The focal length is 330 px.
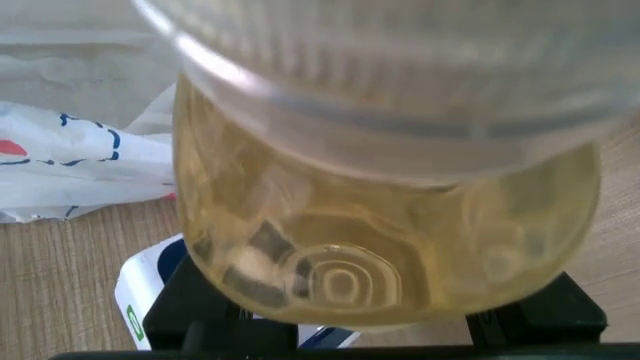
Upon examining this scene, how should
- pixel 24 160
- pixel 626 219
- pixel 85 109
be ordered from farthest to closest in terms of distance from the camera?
pixel 626 219 > pixel 85 109 > pixel 24 160

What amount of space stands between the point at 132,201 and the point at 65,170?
0.141 ft

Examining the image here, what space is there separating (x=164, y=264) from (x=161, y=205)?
2.24 inches

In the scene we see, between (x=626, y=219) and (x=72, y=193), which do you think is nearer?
(x=72, y=193)

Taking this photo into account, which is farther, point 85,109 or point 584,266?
point 584,266

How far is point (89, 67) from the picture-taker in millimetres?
222

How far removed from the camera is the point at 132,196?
0.19 metres

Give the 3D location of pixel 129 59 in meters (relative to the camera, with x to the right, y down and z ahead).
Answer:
(-0.139, -0.088, 0.239)

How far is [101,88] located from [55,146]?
92mm

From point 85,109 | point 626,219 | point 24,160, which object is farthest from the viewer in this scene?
point 626,219

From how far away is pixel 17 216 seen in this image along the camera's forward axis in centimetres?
16.6

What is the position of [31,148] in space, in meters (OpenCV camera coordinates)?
(-0.126, -0.013, 0.144)

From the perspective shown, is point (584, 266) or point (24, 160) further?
point (584, 266)

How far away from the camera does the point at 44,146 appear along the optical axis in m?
0.14

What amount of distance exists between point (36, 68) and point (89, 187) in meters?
0.10

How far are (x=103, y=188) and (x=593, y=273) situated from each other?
15.58 inches

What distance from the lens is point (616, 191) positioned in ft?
0.92

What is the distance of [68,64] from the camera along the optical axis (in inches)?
8.49

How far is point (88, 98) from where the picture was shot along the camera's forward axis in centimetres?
21.3

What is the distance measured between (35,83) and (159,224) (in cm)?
11.9

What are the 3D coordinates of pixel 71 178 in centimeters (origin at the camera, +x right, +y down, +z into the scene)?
(-12.6, 0.0, 16.6)

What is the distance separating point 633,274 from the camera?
10.81 inches

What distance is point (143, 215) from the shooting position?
0.20 metres
